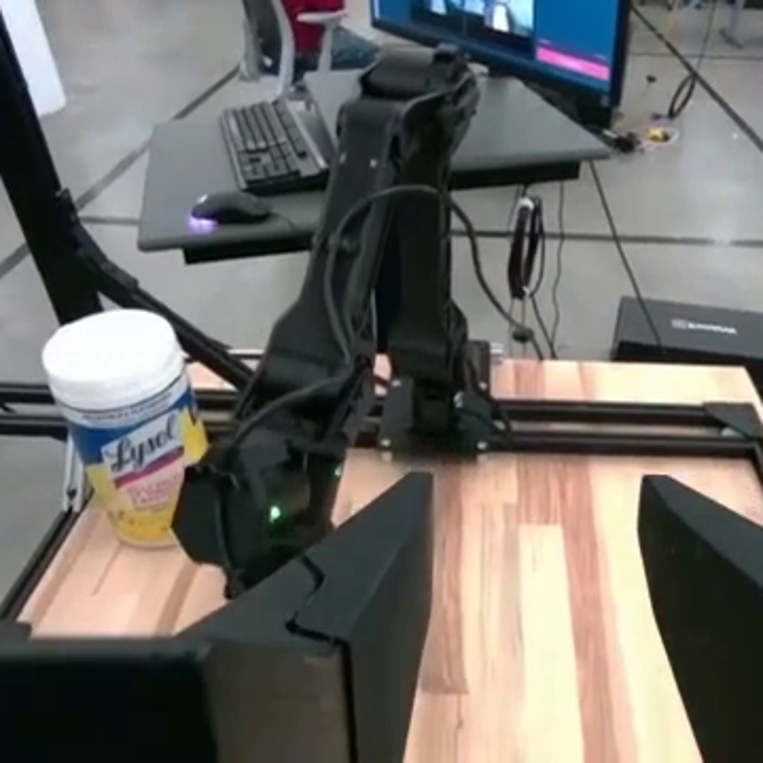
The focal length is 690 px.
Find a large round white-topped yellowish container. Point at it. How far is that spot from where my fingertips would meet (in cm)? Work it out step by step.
Where the fingertips would meet: at (540, 501), depth ~ 10.9 cm
Large round white-topped yellowish container: at (113, 352), depth ~ 56.8 cm
Ahead = object depth - fingertip depth = 56.8 - 10.9 = 45.9 cm
Right of the fingertips ~ -30.9 cm
Down from the fingertips ~ -4.4 cm
Straight-line distance = sqrt(ahead**2 + right**2 + down**2) = sqrt(45.9**2 + (-30.9)**2 + (-4.4)**2) = 55.5 cm
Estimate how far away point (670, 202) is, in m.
3.486
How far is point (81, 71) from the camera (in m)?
4.641
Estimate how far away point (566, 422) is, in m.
0.823
